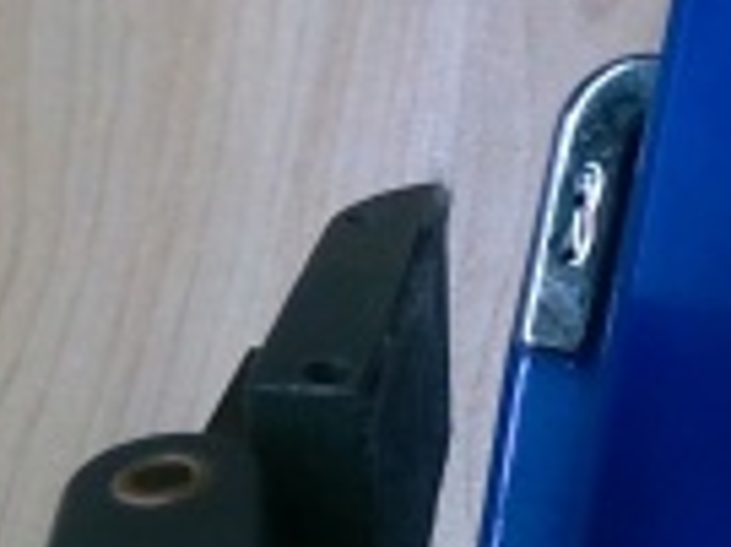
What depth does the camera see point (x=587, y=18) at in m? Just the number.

0.187

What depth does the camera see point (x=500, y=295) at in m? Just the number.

0.181

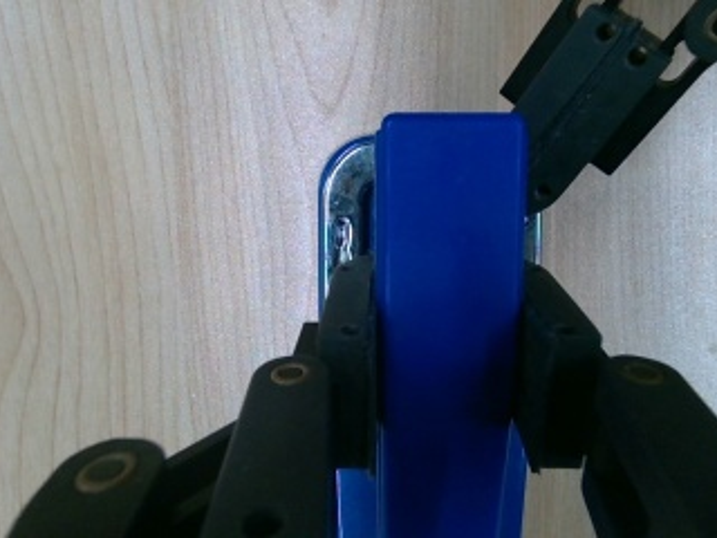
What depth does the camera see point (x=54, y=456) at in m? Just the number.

0.148

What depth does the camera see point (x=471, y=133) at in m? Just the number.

0.067

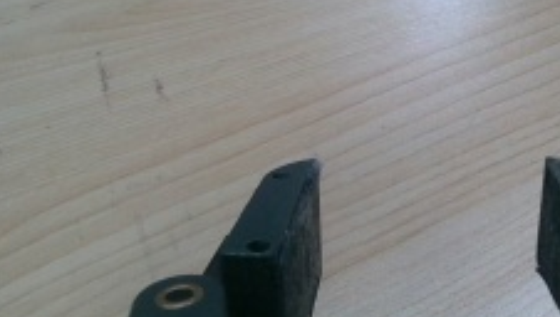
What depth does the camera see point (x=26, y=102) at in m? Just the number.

0.246

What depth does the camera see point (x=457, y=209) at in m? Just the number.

0.176

